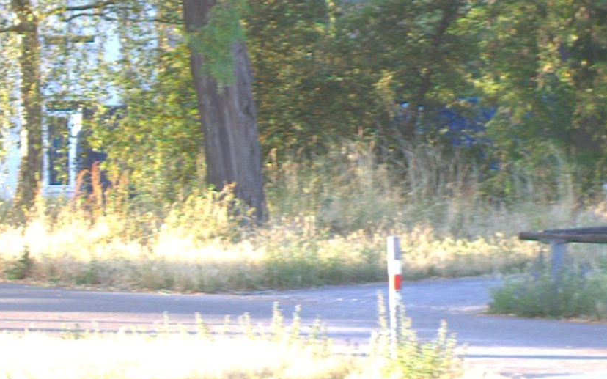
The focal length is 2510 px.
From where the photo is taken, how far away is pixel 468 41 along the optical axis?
122 ft

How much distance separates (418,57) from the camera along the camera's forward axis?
37.8 meters

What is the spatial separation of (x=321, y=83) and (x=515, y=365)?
22.2 meters

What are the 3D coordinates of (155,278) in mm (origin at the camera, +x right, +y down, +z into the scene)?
(-1497, 893, 25340)

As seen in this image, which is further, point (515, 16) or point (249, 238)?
point (515, 16)

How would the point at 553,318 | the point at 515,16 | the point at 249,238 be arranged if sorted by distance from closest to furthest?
the point at 553,318 → the point at 249,238 → the point at 515,16

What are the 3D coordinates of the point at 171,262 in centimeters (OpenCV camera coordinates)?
(-132, 73, 2520)

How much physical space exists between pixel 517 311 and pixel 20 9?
14814 mm

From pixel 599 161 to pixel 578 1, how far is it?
18.6 ft

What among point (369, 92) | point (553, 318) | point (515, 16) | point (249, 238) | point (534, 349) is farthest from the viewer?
point (369, 92)

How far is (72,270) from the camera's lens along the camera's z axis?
26.3 metres

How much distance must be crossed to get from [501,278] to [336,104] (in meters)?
14.1

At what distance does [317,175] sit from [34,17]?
14.9ft

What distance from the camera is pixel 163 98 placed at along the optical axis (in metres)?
37.8

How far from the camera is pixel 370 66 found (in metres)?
38.1

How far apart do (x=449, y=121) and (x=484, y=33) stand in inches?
102

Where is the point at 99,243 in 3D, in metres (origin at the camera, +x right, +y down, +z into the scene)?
(-2.25, 0.59, 27.64)

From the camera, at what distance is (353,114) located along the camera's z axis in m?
37.8

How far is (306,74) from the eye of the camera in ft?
129

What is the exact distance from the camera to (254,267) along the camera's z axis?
82.1 ft

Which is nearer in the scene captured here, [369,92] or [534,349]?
[534,349]

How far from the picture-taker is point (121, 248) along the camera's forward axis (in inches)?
1064
